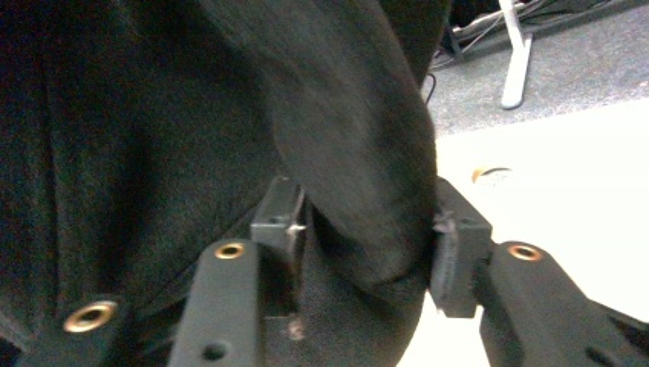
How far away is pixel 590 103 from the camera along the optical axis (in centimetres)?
115.4

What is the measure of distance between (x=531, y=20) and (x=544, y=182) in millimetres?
1681

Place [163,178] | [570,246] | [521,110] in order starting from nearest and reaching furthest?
[163,178], [570,246], [521,110]

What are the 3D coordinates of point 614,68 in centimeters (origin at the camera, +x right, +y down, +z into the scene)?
(104.7, -41.5, 119.1)

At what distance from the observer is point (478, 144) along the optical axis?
1.596ft

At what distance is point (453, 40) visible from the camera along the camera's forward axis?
1786 millimetres

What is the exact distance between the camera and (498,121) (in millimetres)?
1352

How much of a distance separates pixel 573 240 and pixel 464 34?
1.894m

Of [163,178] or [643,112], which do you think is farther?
[643,112]

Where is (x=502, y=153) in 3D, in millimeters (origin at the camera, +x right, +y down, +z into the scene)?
(242, -40, 448)

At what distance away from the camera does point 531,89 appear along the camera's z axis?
136.1 centimetres

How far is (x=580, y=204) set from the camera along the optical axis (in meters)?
0.345

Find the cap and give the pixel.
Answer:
(360, 153)

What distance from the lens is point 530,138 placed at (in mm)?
435

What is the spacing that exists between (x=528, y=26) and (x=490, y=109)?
22.51 inches

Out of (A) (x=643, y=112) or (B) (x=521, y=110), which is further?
(B) (x=521, y=110)

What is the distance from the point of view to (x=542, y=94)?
4.292 ft

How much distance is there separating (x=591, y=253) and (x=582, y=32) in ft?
5.103
